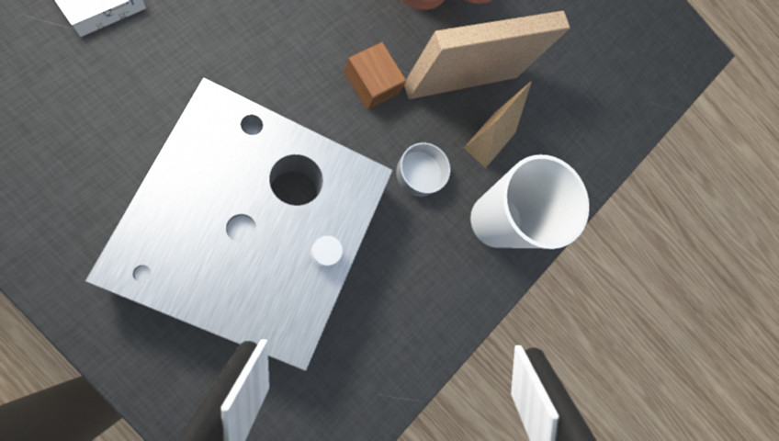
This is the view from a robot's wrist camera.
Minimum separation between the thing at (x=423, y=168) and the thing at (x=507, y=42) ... 2.1 in
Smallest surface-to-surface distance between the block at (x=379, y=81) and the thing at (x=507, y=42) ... 0.3 in
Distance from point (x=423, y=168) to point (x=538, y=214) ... 4.8 in
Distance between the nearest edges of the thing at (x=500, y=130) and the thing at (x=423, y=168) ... 1.3 in
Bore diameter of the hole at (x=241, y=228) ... 0.9 in
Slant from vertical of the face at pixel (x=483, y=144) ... 0 deg
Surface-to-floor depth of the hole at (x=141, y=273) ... 0.2 in
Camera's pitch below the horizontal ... 73 deg
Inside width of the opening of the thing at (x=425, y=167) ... 1.9 in
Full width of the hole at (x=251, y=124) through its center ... 0.7 in
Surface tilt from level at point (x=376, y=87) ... 1 deg
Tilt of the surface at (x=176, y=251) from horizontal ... 0 deg
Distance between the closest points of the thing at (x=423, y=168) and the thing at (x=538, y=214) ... 1.5 in
